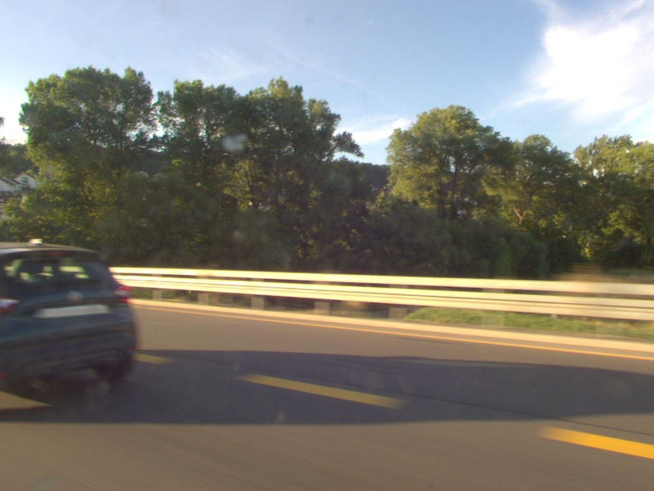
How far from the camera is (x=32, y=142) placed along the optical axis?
6628cm

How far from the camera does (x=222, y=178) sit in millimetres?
68161

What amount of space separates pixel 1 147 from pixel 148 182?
18.4 metres

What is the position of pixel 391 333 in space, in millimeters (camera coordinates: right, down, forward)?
(1175, 1547, 8948)

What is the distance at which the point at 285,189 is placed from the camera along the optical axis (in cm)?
6709

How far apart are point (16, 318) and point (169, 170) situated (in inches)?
2625

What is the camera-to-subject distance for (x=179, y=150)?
65.2 meters

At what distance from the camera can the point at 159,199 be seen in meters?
58.3

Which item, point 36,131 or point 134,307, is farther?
point 36,131

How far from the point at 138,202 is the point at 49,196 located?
16.3 m

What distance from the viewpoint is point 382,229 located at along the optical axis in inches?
2766

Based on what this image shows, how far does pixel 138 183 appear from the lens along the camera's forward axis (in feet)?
188

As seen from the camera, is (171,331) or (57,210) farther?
(57,210)

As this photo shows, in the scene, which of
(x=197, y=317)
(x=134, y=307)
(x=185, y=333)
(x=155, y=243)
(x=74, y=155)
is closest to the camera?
(x=134, y=307)

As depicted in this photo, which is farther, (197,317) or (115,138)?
(115,138)

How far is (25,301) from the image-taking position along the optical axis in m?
4.30

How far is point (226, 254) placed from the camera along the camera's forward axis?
6091 centimetres

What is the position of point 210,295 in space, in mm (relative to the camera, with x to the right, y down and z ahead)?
(-3599, 1490, 15330)

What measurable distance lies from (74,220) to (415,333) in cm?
6308

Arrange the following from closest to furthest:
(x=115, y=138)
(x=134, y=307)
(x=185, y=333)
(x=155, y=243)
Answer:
(x=134, y=307) < (x=185, y=333) < (x=155, y=243) < (x=115, y=138)

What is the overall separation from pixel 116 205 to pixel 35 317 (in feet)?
226

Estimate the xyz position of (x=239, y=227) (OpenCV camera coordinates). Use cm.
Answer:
(-1117, -221, 6306)

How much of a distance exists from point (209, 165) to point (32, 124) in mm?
21233
